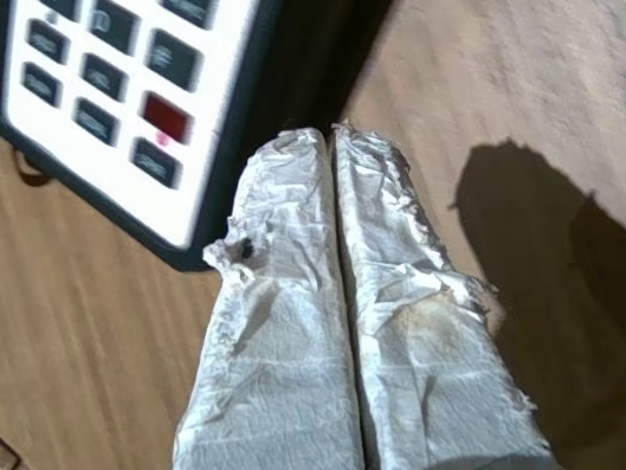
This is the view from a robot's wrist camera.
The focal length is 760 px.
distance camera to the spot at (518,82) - 17 cm
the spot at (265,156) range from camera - 11 cm
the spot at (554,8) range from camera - 17 cm
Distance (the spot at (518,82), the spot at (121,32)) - 9 cm
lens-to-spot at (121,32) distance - 18 cm
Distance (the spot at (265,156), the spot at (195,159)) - 7 cm
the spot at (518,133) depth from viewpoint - 17 cm
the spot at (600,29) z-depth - 16 cm
